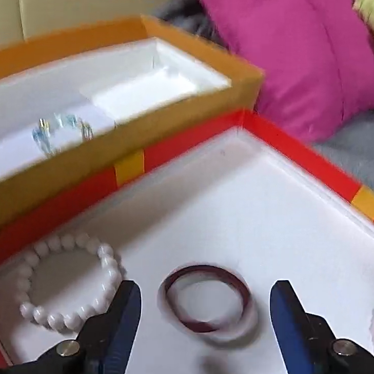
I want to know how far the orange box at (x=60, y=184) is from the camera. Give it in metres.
~0.179 metres.
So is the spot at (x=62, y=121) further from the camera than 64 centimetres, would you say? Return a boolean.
False
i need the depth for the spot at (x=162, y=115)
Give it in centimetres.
~21.6 centimetres.
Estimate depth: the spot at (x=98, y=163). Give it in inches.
~7.7 inches.
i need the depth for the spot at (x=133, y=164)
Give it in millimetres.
~214 millimetres.
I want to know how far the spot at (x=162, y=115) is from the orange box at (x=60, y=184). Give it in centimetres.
~8.5 centimetres.
